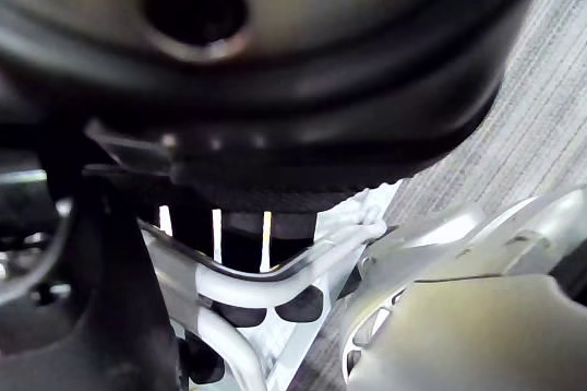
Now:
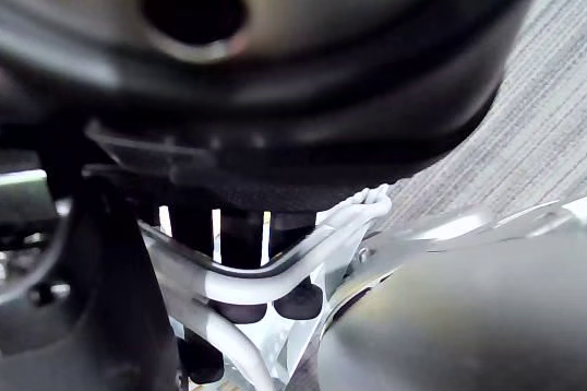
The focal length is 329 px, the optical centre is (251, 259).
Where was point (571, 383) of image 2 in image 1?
out of view
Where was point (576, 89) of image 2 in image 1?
[561, 61]
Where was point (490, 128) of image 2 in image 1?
hidden
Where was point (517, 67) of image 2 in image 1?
hidden
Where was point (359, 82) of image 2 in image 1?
on the gripper
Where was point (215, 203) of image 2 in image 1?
on the gripper
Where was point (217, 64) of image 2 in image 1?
on the gripper
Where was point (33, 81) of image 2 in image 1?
on the gripper
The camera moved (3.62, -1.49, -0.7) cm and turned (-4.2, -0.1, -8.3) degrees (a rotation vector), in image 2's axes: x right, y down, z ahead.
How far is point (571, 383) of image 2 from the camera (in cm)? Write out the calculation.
In image 1: out of view, so can't triangulate
Depth ≈ 7.1 cm
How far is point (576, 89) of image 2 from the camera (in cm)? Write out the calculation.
In image 1: (561, 61)
Lens distortion: too large to triangulate
Depth ≈ 50.7 cm
